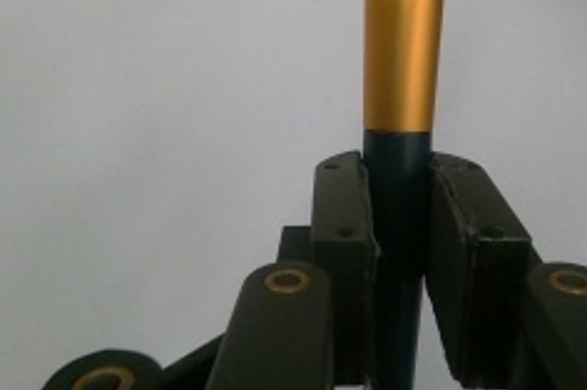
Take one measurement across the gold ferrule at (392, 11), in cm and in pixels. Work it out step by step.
Actual size ~ 1.2 cm
Edges: (366, 10), (441, 13)
Size in the image = sqrt((441 - 366)**2 + (13 - 10)**2) = 75 px
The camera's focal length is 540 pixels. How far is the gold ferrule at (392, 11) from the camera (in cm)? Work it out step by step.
Depth = focal length * actual size / size in the image = 540 * 1.2 / 75 = 8.6 cm
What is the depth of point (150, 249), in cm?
18.4
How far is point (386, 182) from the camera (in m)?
0.099
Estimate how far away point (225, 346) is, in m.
0.061
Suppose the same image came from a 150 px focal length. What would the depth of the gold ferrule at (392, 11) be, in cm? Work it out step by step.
Depth = focal length * actual size / size in the image = 150 * 1.2 / 75 = 2.4 cm
